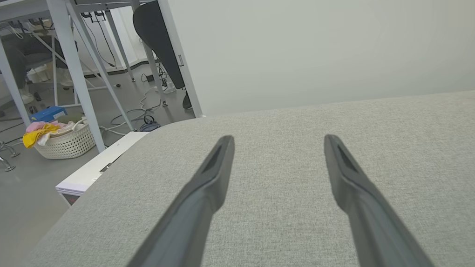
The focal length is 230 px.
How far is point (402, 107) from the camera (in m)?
0.424
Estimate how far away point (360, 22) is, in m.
0.616
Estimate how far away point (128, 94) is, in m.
2.082
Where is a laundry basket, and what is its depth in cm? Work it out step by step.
Pixel: (62, 139)
Edge pixels: (60, 134), (71, 158)
Size in pixels = √((71 − 60)² + (158 − 134)²) = 26 px
Actual size ≈ 13.7 cm
Depth = focal length × actual size ÷ size in pixels = 230 × 13.7 ÷ 26 = 121.2 cm
